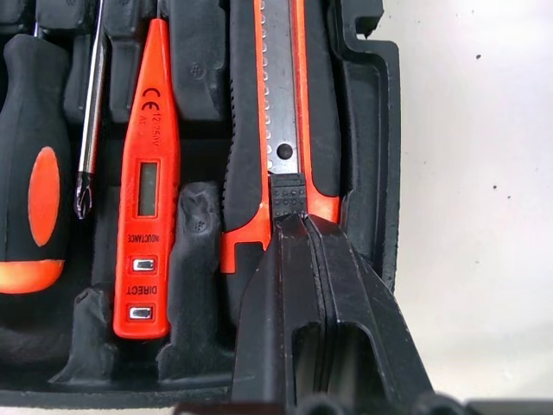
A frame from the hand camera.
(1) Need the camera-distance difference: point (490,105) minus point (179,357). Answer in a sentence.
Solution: The difference in camera distance, point (490,105) minus point (179,357), is 3.7 cm.
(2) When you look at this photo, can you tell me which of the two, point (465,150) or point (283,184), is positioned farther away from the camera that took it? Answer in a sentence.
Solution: Of point (465,150) and point (283,184), the camera is farther from point (465,150).
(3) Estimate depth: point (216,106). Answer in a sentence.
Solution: Relative to the camera, point (216,106) sits at a depth of 11.3 cm.
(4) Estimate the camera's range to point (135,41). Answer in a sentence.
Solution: The z-distance from the camera to point (135,41) is 11.3 cm.
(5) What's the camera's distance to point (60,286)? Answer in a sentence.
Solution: The range from the camera to point (60,286) is 10.9 cm.
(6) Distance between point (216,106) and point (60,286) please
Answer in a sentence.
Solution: Point (216,106) and point (60,286) sit about 7.8 cm from each other.
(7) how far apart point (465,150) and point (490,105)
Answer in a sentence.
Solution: As the crow flies, point (465,150) to point (490,105) is 2.2 cm.
